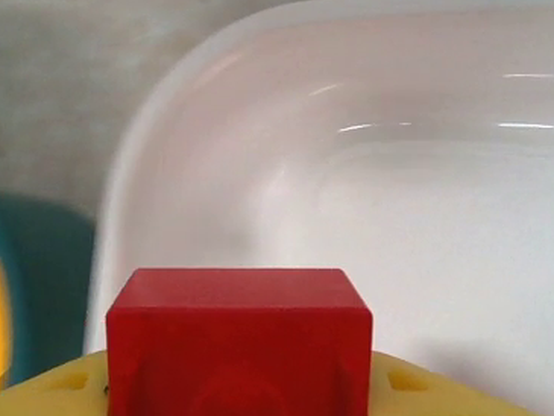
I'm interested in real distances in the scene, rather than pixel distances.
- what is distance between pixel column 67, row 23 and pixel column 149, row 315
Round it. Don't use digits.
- nineteen centimetres
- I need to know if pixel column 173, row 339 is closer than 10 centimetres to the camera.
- yes
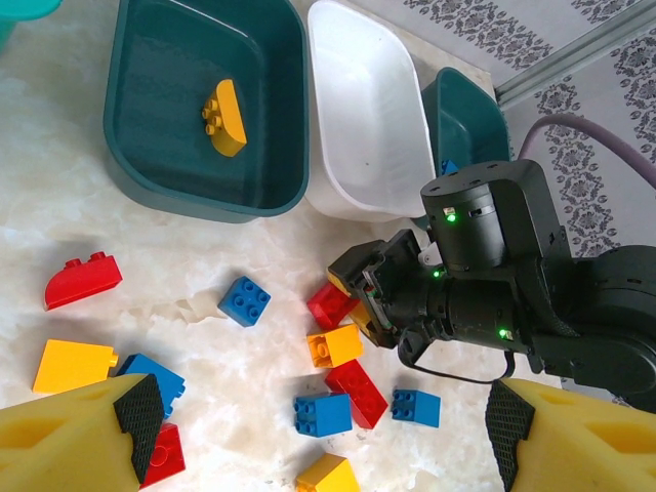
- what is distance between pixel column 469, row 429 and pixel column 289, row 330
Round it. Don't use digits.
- twenty-eight centimetres
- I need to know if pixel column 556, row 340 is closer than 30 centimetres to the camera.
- yes
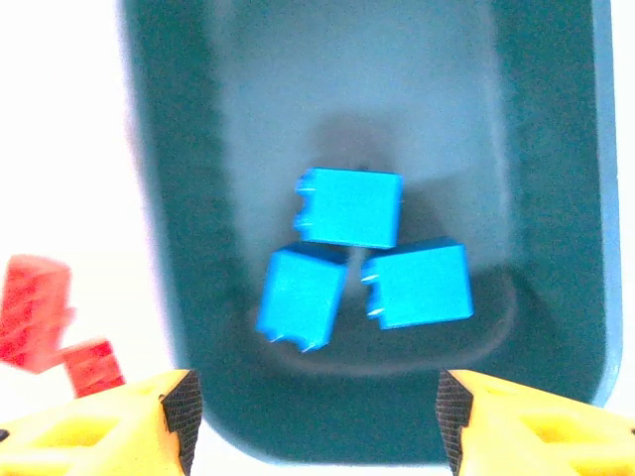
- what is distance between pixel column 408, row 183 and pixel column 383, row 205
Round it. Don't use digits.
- three centimetres
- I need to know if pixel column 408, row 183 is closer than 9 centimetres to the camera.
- no
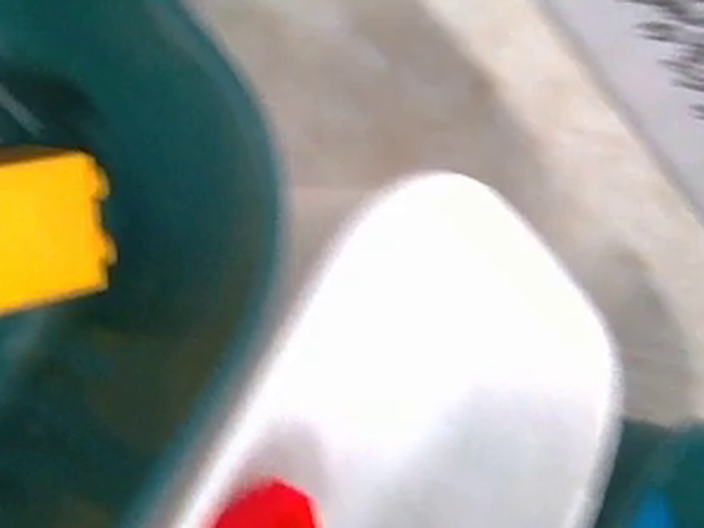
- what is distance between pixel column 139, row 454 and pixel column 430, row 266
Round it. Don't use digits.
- sixteen centimetres
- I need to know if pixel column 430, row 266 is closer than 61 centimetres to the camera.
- yes
